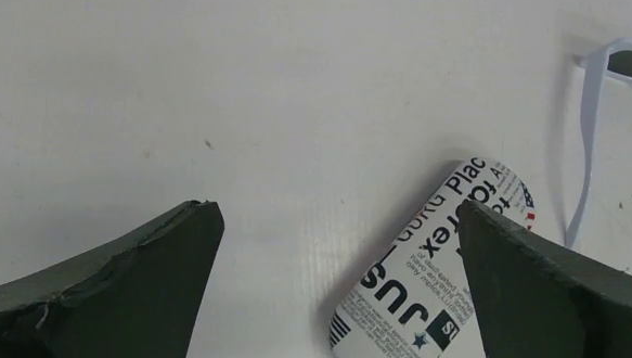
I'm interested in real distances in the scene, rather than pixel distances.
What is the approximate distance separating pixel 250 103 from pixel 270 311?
12.7cm

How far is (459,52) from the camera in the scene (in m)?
0.34

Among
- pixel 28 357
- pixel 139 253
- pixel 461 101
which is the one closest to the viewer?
pixel 28 357

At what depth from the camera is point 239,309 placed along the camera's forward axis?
0.908ft

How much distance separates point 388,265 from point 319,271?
0.04 meters

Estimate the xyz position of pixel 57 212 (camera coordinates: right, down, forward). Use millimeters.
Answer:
(-140, 18, 264)

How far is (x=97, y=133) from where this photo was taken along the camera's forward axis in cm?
27.5

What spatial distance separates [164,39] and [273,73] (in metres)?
0.07

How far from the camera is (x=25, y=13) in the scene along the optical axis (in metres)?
0.28

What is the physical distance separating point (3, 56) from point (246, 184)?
0.15 m

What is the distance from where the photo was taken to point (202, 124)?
0.29 meters

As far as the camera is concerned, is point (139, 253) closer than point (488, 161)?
Yes

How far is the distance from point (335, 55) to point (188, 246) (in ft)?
0.70

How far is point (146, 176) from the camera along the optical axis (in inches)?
10.90

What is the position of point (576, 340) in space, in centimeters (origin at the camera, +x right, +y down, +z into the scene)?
(4.2, 2.6, 7.5)

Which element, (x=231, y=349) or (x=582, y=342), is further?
(x=231, y=349)

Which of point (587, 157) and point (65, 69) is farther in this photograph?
point (587, 157)

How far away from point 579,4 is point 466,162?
0.631 feet

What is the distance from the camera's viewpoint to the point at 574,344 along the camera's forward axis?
0.247 feet

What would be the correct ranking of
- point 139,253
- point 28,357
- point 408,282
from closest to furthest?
point 28,357 < point 139,253 < point 408,282

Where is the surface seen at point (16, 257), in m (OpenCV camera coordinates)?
(-0.157, 0.041, 0.257)

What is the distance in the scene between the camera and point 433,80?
12.88 inches

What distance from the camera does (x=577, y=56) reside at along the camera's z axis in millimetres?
358
